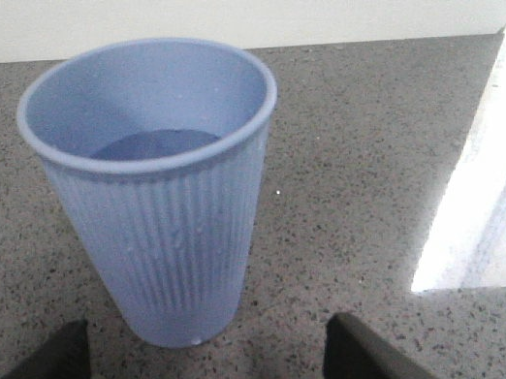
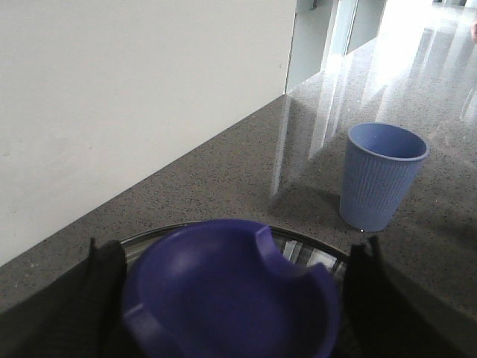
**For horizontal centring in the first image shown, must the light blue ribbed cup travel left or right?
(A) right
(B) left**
A

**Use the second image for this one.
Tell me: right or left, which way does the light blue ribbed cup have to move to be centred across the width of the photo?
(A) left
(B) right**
A

